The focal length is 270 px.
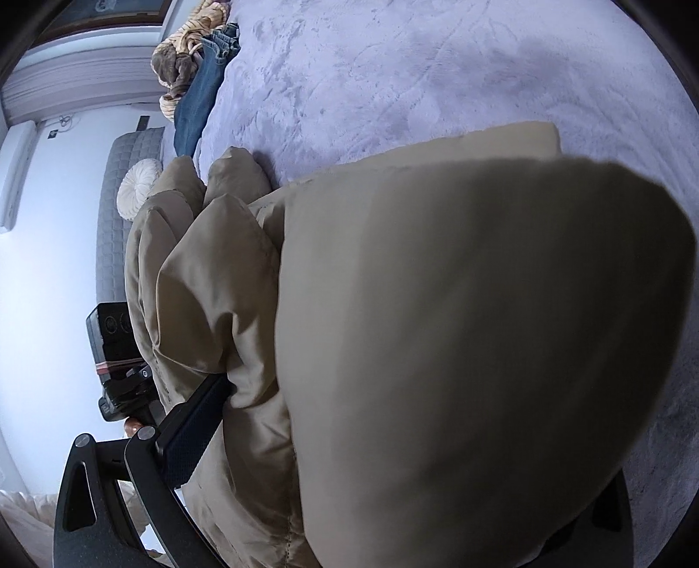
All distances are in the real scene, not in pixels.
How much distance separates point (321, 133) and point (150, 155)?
5.985 ft

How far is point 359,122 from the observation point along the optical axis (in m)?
0.124

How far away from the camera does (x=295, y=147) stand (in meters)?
0.172

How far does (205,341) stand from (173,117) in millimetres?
921

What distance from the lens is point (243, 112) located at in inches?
9.55

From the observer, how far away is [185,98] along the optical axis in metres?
0.502

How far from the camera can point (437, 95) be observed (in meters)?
0.085

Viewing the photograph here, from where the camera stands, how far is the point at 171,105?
548 millimetres

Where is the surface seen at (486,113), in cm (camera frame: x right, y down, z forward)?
(5.3, -6.8, 7.1)

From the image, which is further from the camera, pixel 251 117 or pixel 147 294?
pixel 251 117

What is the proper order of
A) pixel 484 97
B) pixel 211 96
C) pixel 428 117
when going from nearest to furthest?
pixel 484 97
pixel 428 117
pixel 211 96

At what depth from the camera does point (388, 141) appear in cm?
11.1

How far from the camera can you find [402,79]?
3.81 inches

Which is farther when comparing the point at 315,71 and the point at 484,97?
the point at 315,71

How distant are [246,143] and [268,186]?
0.315ft

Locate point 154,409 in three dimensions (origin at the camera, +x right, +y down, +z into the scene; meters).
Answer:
(-0.154, 0.091, 0.167)

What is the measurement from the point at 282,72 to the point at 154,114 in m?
2.429
